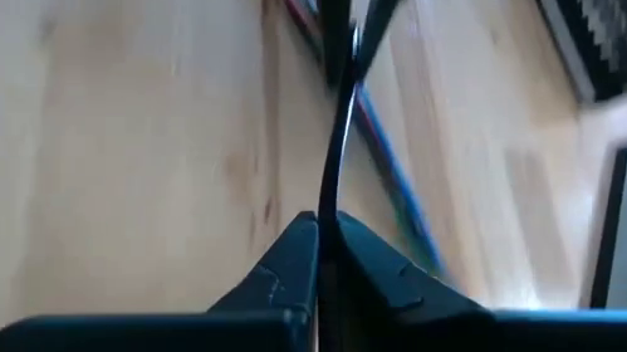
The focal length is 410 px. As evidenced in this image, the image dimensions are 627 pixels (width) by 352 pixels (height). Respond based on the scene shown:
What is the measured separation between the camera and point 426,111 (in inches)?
9.91

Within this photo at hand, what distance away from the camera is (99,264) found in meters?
0.14

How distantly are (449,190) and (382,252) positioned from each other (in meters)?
0.17

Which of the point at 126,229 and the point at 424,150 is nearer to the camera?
the point at 126,229

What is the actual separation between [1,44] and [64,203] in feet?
0.21

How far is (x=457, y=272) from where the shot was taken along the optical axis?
229mm

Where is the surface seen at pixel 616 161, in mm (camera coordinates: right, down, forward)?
(260, -13, 364)

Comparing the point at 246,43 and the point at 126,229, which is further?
the point at 246,43

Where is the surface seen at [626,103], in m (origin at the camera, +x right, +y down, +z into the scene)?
(0.303, -0.071, 0.410)

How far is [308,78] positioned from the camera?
210mm

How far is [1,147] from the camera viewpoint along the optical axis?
0.13m

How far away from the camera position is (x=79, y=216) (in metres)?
0.14

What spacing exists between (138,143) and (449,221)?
17.0 cm

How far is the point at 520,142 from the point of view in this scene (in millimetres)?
296

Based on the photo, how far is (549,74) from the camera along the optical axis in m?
0.35

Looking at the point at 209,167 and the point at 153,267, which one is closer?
the point at 153,267

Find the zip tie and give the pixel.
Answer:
(329, 206)

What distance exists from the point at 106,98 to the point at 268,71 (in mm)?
77
